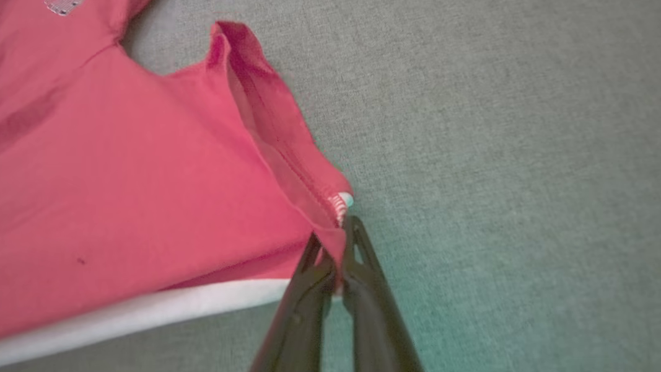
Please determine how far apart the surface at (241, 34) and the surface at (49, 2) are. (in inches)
About 6.3 in
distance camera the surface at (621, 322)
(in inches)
About 5.1 in
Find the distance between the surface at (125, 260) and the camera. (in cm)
About 14.3 cm
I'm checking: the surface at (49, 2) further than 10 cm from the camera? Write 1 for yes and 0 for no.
1
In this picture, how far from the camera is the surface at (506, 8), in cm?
About 18.5 cm
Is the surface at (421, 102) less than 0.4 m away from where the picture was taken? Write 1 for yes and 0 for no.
1
